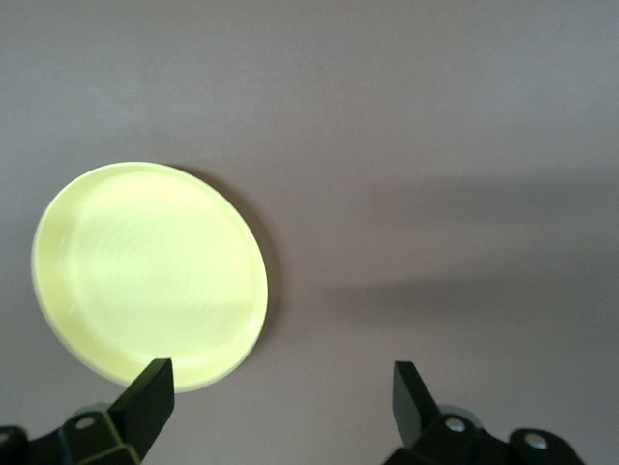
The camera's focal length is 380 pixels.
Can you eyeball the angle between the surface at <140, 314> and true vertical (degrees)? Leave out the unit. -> 89
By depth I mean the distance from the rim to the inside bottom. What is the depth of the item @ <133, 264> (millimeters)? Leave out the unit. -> 13
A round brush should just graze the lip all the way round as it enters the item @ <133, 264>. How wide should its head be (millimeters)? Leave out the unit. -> 178
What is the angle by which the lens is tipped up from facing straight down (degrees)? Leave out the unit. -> 15
